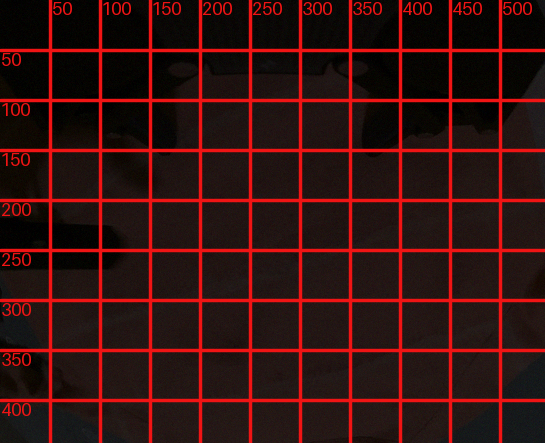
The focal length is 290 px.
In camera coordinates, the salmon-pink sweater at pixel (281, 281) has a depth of sixteen centimetres.
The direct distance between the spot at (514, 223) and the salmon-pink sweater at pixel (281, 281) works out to fifteen centimetres.
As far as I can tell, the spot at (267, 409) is nineteen centimetres from the camera.
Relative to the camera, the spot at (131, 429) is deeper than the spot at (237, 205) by eight centimetres.
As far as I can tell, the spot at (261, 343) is seventeen centimetres from the camera.
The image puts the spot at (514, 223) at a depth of thirteen centimetres.
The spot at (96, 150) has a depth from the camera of fifteen centimetres.
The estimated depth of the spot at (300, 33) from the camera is five centimetres.
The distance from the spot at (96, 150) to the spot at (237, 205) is nine centimetres.
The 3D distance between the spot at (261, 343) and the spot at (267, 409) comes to seven centimetres.
